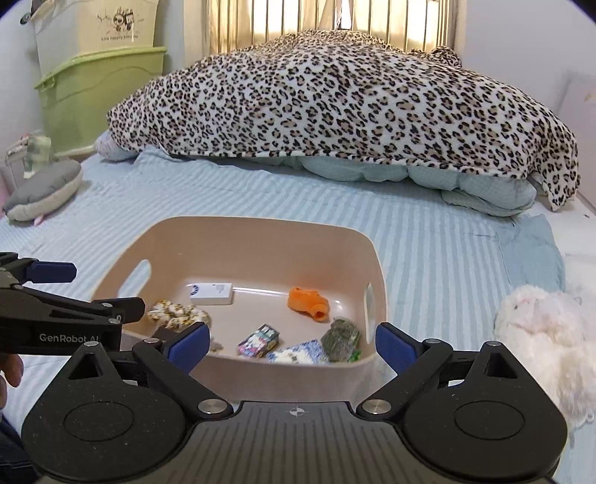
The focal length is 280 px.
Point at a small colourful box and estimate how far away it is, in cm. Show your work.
Position in the image: (258, 341)
Edges: (251, 334), (267, 354)
Size in the image = √((267 − 251)² + (354 − 334)²) = 26 px
Real size ≈ 3.0 cm
Distance = focal length × real size ÷ size in the image = 280 × 3.0 ÷ 26 = 32.3 cm
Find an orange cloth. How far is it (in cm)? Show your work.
Position in the image: (308, 301)
Edges: (288, 293), (329, 312)
Size in the image = √((329 − 288)² + (312 − 293)²) = 45 px
Real size ≈ 6.2 cm
Distance = focal length × real size ÷ size in the image = 280 × 6.2 ÷ 45 = 38.6 cm
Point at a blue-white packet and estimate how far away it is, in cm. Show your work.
Position in the image: (298, 356)
Edges: (272, 352), (324, 352)
Size in the image = 324 − 272 = 52 px
Real size ≈ 6.0 cm
Distance = focal length × real size ÷ size in the image = 280 × 6.0 ÷ 52 = 32.3 cm
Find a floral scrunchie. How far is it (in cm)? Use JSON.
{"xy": [174, 312], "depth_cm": 34.6}
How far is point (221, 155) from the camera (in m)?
0.763
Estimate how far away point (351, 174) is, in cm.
71.6
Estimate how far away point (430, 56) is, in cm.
91.0
